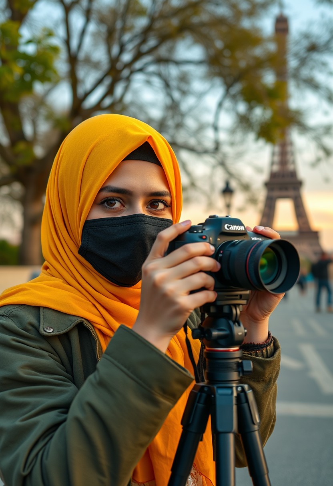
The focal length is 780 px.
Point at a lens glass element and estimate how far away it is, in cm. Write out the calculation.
Position in the image: (269, 265)
Edge pixels: (267, 284), (269, 247)
Size in the image = sqrt((269 - 267)**2 + (284 - 247)**2) = 37 px
Real size ~ 5.5 cm
Distance from the camera = focal length * real size / size in the image = 780 * 5.5 / 37 = 115.9 cm
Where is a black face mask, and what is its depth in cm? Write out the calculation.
Position in the image: (120, 245)
Edge pixels: (87, 261), (171, 220)
Size in the image = sqrt((171 - 87)**2 + (261 - 220)**2) = 93 px
Real size ~ 16.0 cm
Distance from the camera = focal length * real size / size in the image = 780 * 16.0 / 93 = 134.2 cm
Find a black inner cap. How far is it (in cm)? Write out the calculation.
Position in the image: (143, 154)
Edge pixels: (126, 155), (157, 156)
Size in the image = sqrt((157 - 126)**2 + (156 - 155)**2) = 31 px
Real size ~ 5.4 cm
Distance from the camera = focal length * real size / size in the image = 780 * 5.4 / 31 = 135.9 cm
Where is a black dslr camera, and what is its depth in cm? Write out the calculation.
Position in the image: (244, 258)
Edge pixels: (183, 233), (295, 281)
Size in the image = sqrt((295 - 183)**2 + (281 - 233)**2) = 122 px
Real size ~ 18.3 cm
Distance from the camera = focal length * real size / size in the image = 780 * 18.3 / 122 = 117.0 cm
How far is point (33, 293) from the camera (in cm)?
127.4
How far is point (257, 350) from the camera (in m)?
1.303
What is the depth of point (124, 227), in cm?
134.1
